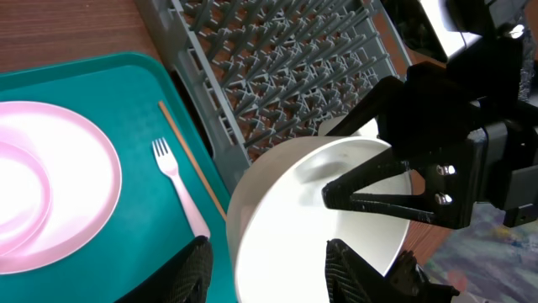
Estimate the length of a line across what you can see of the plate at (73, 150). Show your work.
Real span ~ 17.6 cm
Edges: (60, 107), (60, 258)
Span in pixels = 258 - 107 = 151 px
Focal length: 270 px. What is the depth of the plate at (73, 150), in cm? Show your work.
Depth = focal length * real span / span in pixels = 270 * 17.6 / 151 = 31.5 cm
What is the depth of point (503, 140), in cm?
12.5
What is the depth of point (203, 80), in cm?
36.8
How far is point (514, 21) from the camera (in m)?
0.119
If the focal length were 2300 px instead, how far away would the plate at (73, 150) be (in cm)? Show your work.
Depth = focal length * real span / span in pixels = 2300 * 17.6 / 151 = 268.1 cm
